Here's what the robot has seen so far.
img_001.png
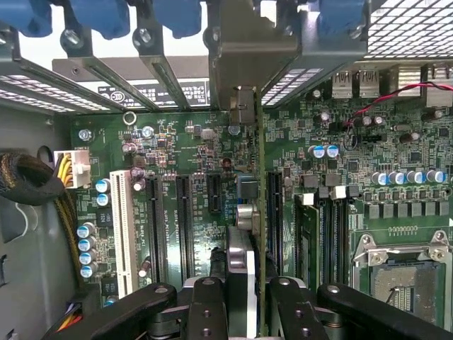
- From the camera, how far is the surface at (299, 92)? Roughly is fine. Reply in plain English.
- The depth is 14 cm.
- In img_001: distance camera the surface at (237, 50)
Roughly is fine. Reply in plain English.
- 8 cm.
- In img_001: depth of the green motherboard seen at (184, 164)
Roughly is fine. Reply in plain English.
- 19 cm.
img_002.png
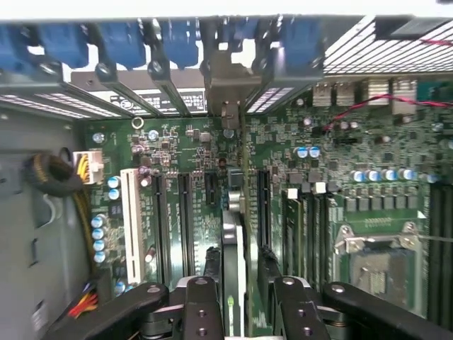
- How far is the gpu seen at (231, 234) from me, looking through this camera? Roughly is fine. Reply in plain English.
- Its depth is about 16 cm.
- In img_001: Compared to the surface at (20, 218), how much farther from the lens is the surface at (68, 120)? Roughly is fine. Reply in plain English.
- 4 cm, approximately.
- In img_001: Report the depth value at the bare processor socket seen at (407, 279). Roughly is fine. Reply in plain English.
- Looks like 20 cm.
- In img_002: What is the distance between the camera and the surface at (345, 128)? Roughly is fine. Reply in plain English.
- I'd say 21 cm.
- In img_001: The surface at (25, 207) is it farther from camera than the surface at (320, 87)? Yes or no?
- no
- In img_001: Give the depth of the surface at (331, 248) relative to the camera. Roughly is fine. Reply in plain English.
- Around 20 cm.
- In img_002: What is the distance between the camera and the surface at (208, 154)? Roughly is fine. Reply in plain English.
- 22 cm, roughly.
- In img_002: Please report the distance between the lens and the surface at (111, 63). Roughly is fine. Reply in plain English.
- Roughly 10 cm from the viewpoint.
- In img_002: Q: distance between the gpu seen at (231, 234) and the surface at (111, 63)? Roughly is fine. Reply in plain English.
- It's about 10 cm.
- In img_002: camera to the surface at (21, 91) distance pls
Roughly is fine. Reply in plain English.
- Approximately 11 cm.
